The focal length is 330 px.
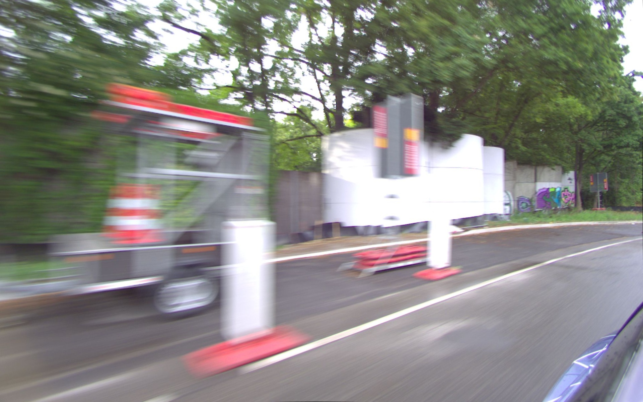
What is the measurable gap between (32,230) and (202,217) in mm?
5197

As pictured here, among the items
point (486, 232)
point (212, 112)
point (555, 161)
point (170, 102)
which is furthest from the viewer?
point (555, 161)

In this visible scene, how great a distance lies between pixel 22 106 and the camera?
7723mm

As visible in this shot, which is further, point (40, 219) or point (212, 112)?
point (40, 219)

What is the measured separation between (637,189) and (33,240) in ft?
175

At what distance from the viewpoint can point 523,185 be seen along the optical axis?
1124 inches

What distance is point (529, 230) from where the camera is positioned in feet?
47.2

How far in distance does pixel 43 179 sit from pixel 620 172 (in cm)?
4636

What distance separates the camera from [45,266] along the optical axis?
8130 millimetres

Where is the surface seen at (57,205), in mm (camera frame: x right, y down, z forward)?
(-6582, 209, 8435)

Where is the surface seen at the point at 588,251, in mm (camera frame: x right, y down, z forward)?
(7619, 1452, 9337)

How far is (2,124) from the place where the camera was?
7998 millimetres

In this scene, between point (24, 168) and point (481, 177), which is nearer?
point (24, 168)

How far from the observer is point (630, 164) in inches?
1333

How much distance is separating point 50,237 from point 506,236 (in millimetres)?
14323

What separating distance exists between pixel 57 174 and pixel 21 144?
0.98 meters

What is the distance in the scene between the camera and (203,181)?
20.7 feet

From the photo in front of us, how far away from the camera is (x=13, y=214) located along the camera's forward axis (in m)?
7.64

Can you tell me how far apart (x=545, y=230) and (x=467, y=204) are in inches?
128

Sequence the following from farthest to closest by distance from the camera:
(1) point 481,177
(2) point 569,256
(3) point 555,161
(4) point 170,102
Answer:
(3) point 555,161
(1) point 481,177
(2) point 569,256
(4) point 170,102

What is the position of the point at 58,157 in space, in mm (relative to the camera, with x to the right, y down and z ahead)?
(-6545, -952, 8398)

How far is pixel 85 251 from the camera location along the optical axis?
142 inches

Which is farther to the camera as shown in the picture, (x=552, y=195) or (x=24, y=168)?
(x=552, y=195)
